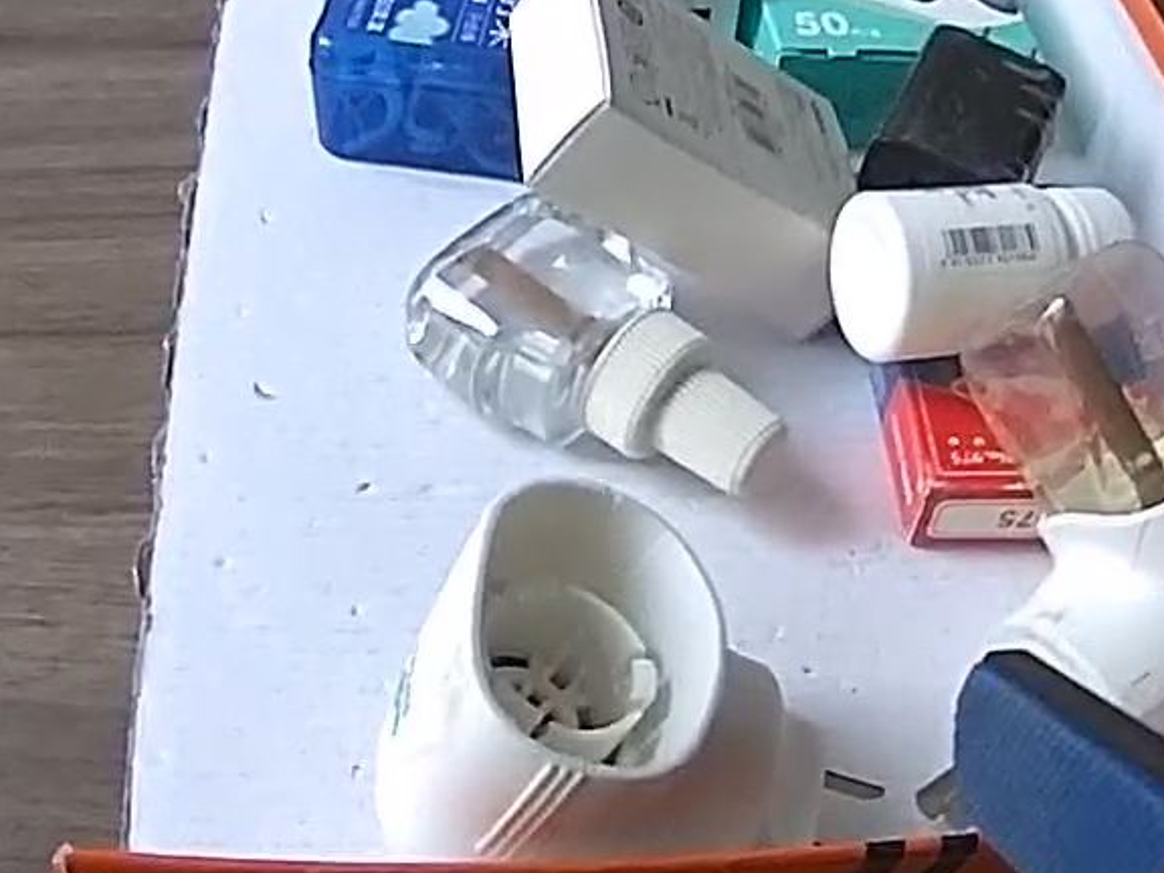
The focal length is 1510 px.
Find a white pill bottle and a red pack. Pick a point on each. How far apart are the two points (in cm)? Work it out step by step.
White pill bottle: at (966, 259), depth ≈ 26.2 cm
Red pack: at (966, 461), depth ≈ 26.7 cm
Gap in the image plane ≈ 3.7 cm
Depth gap = 26.7 - 26.2 = 0.5 cm
Total distance = √(gap in the image plane² + depth gap²) = √(3.7² + 0.5²) = 3.7 cm
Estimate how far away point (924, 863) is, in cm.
19.9
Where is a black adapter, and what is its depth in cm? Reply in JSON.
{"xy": [966, 116], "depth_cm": 30.2}
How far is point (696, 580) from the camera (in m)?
0.213
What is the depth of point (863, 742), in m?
0.251
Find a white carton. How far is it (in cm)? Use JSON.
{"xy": [671, 116], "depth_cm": 27.5}
